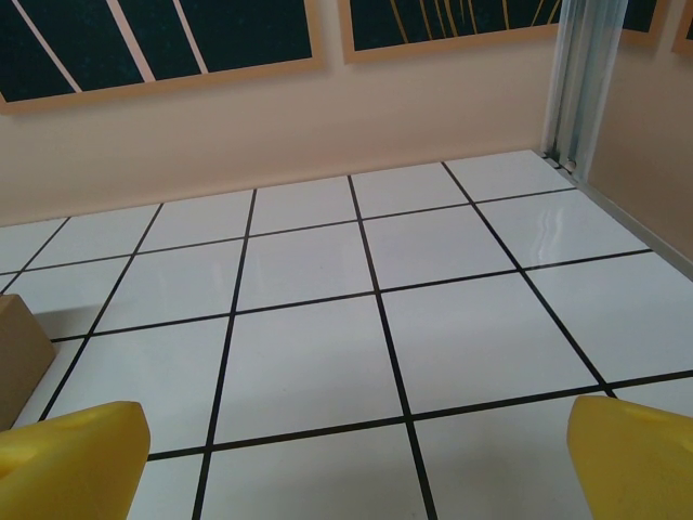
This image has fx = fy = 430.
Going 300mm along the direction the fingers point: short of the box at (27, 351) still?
no
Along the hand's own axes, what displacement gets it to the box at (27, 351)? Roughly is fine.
left 19cm / down 9cm / forward 14cm
